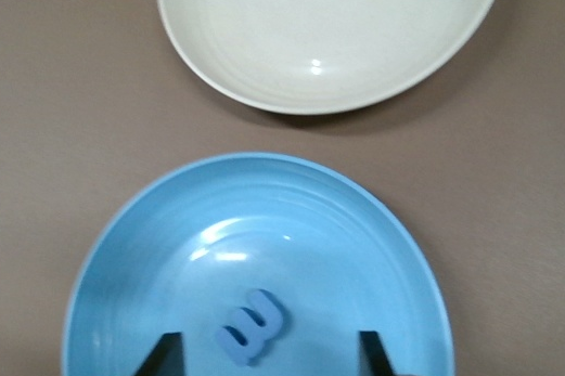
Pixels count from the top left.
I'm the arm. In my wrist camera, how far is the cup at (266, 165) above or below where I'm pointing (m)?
This photo doesn't show any cup.
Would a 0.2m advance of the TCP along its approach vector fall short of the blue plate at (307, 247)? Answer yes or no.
No.
